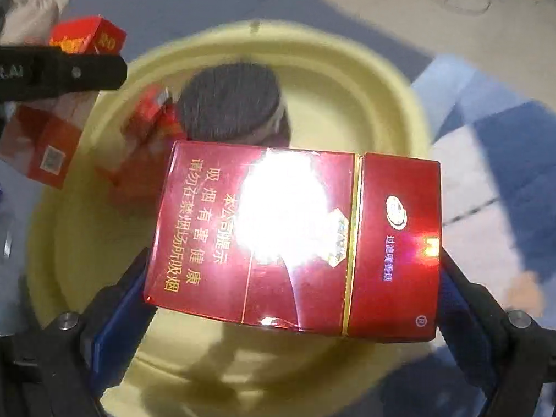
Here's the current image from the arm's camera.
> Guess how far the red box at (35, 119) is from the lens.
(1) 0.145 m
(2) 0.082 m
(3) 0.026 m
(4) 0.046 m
1
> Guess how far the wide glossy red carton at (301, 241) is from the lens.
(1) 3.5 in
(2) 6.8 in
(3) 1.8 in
1
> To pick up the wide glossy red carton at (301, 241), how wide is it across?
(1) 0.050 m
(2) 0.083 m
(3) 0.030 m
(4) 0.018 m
1
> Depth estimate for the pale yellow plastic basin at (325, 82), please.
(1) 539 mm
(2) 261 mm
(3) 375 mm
2
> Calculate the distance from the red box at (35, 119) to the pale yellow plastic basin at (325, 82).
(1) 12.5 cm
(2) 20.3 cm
2
